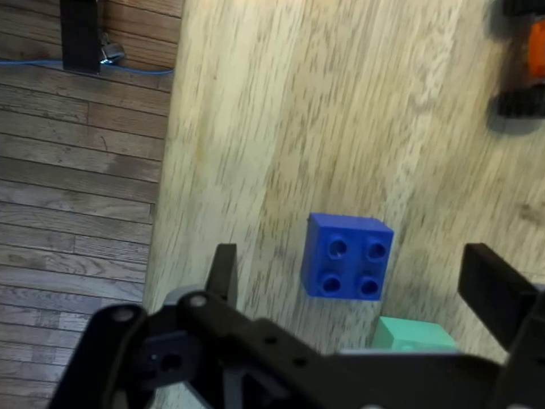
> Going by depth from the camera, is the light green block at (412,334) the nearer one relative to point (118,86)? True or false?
True.
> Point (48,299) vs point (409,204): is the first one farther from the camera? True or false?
True.
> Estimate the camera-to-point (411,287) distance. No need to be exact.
Roughly 8 in.
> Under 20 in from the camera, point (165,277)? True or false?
True.
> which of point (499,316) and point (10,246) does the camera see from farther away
Point (10,246).
